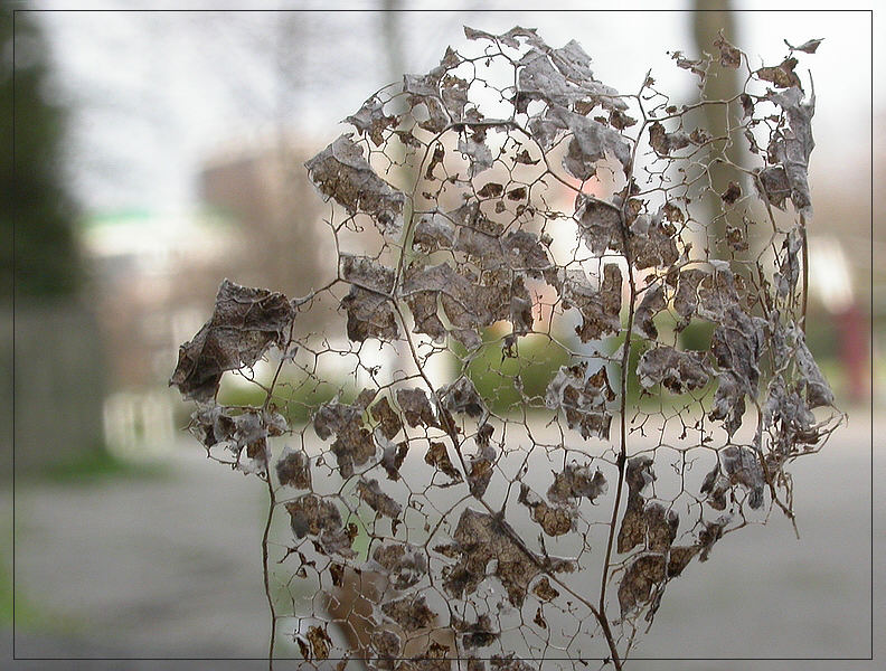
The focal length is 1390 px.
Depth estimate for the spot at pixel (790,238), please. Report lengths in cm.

20.4 cm

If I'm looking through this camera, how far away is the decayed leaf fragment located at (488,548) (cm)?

20.0 cm

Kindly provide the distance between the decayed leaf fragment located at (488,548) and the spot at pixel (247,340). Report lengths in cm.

4.5 cm

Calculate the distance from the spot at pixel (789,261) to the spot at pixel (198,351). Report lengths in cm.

8.7 cm

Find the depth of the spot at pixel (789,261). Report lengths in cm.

20.5 cm

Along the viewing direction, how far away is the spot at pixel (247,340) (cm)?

19.7 cm

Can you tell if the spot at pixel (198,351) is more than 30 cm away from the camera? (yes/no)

no

